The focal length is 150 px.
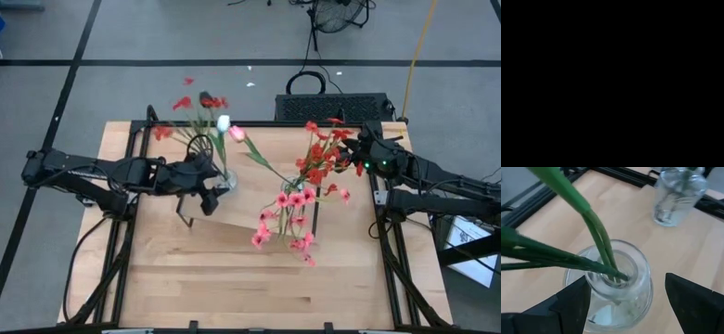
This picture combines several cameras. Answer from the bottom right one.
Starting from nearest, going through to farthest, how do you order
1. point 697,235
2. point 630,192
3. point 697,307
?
point 697,307, point 697,235, point 630,192

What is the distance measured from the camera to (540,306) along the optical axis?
0.063 m

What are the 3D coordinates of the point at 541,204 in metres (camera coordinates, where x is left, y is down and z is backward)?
(0.221, -0.144, -0.468)

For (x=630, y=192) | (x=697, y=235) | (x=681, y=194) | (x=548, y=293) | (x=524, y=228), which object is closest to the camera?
(x=681, y=194)

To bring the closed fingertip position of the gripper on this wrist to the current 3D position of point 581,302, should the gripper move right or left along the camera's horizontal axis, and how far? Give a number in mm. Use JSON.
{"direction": "left", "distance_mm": 28}

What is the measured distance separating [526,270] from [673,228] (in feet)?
1.093

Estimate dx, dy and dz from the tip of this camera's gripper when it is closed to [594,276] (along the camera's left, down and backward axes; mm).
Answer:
(24, -1, -3)

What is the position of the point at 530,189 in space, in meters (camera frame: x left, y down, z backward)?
(0.981, -0.737, -1.794)

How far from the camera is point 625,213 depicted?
1.645 ft

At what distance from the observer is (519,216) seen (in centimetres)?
42.5

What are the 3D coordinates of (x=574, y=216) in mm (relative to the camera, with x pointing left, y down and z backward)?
(119, -107, -468)

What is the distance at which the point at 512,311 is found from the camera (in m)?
0.299

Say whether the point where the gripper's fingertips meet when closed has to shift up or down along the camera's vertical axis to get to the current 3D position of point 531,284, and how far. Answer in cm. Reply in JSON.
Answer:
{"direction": "down", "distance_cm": 5.6}

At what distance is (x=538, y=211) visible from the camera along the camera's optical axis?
46.0 cm

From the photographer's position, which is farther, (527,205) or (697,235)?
(527,205)

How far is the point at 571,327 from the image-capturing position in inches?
2.73

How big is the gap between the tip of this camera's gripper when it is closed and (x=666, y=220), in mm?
201

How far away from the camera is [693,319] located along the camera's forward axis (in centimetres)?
7.4

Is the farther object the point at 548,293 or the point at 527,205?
the point at 527,205

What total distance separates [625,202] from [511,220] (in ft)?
1.161

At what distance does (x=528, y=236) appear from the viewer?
404mm

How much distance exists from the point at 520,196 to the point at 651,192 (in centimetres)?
185.2

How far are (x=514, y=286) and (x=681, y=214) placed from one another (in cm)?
37.1

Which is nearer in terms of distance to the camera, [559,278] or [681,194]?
[681,194]

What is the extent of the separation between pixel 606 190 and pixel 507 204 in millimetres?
1569

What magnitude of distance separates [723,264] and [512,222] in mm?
600

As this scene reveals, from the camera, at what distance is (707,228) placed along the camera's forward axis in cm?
28.8
